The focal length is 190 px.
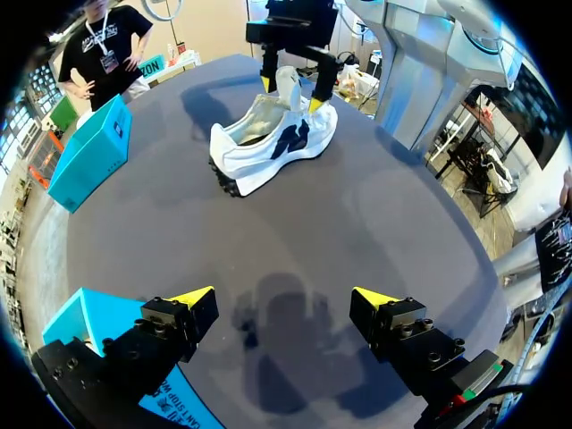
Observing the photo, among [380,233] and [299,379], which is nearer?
[299,379]

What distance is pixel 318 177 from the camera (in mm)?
335

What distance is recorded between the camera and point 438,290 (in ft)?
0.774

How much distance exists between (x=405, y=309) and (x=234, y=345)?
23.9 centimetres

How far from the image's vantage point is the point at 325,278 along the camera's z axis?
25.8 cm

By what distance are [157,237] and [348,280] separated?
1.081 feet

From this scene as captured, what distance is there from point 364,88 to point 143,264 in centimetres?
251.9

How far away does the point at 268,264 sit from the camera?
26.9 cm

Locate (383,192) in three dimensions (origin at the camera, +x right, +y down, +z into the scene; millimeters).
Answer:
(189, -50, 321)

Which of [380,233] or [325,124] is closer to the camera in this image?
[380,233]

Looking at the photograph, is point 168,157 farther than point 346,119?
No

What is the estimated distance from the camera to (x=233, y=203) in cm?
31.4

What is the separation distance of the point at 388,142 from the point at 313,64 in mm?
2638

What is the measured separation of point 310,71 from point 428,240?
9.215 ft

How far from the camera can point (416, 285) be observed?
244mm

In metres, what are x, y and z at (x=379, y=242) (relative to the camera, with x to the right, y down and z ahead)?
(0.155, 0.039, 0.280)

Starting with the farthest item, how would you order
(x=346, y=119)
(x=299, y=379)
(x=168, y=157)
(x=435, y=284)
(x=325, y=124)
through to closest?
(x=346, y=119) > (x=168, y=157) > (x=325, y=124) > (x=435, y=284) > (x=299, y=379)

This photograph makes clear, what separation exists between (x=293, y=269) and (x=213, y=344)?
0.546ft

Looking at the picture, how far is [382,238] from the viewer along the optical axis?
283 millimetres

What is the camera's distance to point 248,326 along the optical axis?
0.750 feet

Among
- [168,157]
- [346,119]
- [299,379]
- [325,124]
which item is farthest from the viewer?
[346,119]

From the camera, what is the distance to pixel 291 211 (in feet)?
1.004

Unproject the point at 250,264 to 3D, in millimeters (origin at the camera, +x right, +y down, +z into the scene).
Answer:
(-49, 66, 269)
